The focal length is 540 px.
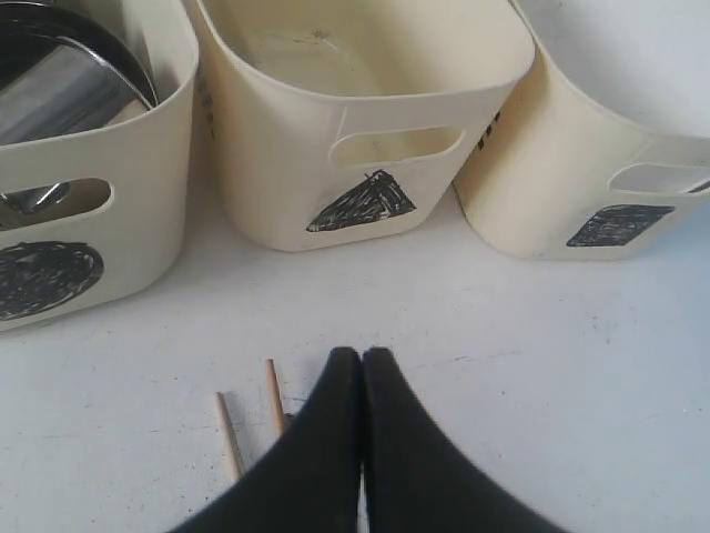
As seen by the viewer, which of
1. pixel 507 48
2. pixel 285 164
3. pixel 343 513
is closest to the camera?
pixel 343 513

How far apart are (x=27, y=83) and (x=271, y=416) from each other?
0.20m

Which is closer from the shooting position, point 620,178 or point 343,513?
point 343,513

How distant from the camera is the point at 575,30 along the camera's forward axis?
441mm

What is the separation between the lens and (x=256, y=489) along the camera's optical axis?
67 mm

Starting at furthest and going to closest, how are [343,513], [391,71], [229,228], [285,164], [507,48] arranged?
[391,71], [229,228], [507,48], [285,164], [343,513]

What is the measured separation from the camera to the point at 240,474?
275mm

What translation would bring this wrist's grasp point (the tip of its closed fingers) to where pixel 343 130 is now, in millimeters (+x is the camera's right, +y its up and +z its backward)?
(-7, 84, -136)

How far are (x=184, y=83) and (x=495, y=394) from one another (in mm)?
247

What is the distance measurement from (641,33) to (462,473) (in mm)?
425

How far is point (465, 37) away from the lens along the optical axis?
0.36m

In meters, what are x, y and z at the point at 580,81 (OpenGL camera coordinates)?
(0.178, 0.125, -0.432)

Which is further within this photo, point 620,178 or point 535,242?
point 535,242

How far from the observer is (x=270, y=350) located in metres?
0.32

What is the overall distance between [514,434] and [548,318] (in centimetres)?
9.2

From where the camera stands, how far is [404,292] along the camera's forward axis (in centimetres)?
36.4

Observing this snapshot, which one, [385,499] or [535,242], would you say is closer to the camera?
[385,499]

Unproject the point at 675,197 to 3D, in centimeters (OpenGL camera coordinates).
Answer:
(19.9, 2.8, -34.3)

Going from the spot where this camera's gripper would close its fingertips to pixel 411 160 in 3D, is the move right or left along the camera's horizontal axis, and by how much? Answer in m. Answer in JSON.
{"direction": "right", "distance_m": 0.030}

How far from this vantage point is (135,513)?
0.26 m

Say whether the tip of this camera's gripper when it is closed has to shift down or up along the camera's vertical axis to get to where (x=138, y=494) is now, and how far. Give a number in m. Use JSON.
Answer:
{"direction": "down", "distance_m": 0.088}

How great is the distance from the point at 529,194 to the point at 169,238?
220 mm

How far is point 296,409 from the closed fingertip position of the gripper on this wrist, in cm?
19.5

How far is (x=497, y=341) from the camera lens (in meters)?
0.36

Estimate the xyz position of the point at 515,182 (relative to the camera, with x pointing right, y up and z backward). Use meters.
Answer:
(0.105, 0.038, -0.355)

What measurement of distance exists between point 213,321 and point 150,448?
0.08m

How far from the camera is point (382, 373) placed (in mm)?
102
